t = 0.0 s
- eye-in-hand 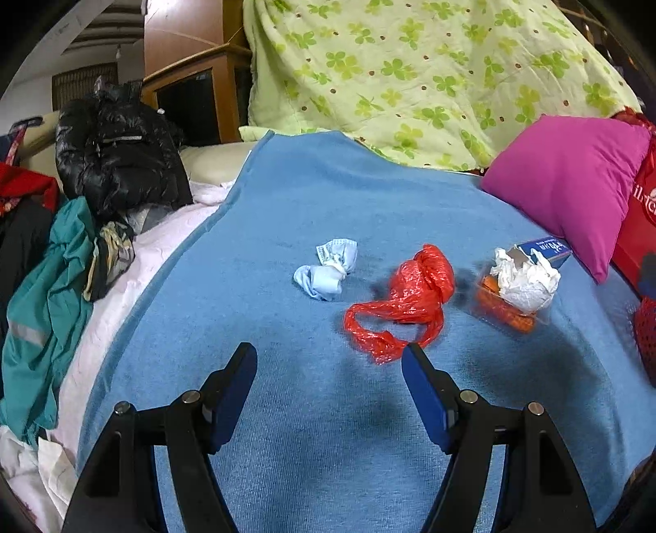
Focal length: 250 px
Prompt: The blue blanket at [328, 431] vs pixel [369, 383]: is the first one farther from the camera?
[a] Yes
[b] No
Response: b

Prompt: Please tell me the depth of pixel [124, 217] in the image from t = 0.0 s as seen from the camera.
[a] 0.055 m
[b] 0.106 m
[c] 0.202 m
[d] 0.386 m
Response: d

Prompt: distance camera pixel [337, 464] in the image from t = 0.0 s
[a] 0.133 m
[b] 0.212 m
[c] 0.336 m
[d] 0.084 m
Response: a

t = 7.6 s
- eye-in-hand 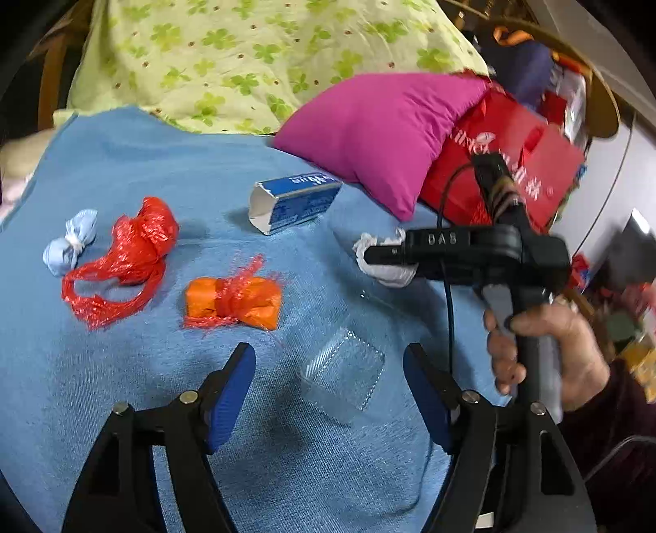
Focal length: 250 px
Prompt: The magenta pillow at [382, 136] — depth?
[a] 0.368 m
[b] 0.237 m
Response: a

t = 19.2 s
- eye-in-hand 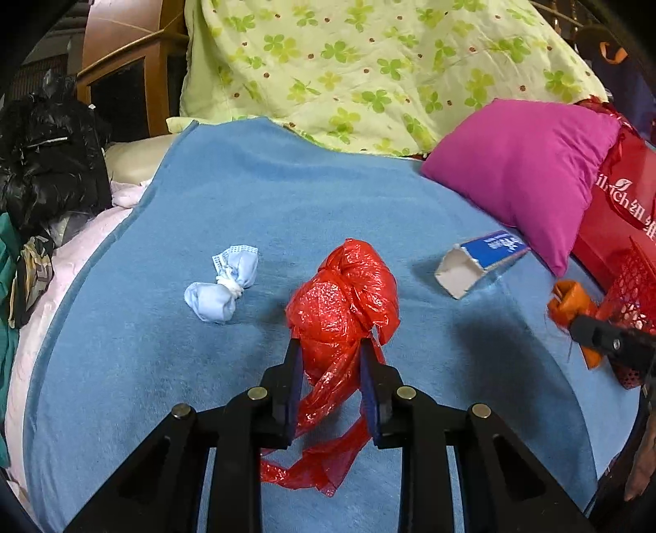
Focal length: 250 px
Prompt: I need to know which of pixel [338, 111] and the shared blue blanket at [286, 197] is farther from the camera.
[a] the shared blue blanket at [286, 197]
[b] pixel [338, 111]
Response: b

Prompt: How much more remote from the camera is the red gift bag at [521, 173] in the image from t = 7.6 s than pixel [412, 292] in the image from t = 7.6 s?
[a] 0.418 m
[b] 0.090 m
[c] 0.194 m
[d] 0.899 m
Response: b

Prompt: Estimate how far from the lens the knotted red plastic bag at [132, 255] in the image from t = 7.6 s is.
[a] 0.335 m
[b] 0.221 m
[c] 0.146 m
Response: c

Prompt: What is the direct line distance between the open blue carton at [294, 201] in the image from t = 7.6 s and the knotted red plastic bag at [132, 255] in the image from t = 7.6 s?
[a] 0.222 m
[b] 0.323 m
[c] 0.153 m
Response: c

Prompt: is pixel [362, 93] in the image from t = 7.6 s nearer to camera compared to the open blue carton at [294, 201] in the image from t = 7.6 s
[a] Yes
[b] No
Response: b

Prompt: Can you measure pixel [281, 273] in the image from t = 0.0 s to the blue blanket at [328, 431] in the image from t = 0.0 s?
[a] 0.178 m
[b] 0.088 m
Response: a

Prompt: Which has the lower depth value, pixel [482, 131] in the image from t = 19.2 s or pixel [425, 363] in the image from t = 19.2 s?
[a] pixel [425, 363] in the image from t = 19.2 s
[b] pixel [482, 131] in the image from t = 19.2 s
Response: a

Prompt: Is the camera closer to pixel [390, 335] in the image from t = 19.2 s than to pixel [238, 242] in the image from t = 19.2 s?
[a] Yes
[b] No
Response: a

